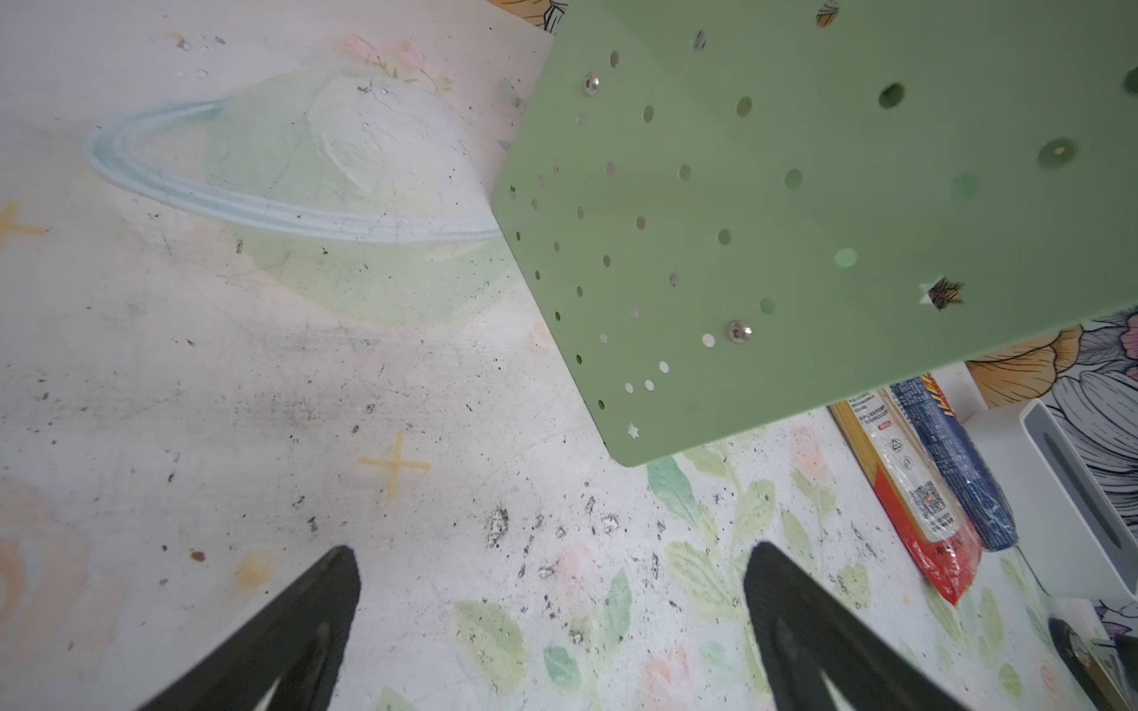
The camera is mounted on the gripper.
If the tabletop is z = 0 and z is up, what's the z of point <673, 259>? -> Roughly 11.1 centimeters.
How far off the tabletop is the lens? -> Roughly 21.5 centimeters.
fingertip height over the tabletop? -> Roughly 11.8 centimeters.
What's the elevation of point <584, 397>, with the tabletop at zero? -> Roughly 0.0 centimeters.
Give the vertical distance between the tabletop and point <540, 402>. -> Roughly 0.0 centimeters.
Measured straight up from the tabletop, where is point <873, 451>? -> Roughly 1.9 centimeters.
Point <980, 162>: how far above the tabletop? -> Roughly 20.0 centimeters.
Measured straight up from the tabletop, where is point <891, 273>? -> Roughly 17.3 centimeters.
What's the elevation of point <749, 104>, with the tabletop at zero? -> Roughly 16.7 centimeters.
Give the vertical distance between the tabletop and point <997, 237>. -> Roughly 19.5 centimeters.
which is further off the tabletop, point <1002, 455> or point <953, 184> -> Point <953, 184>.
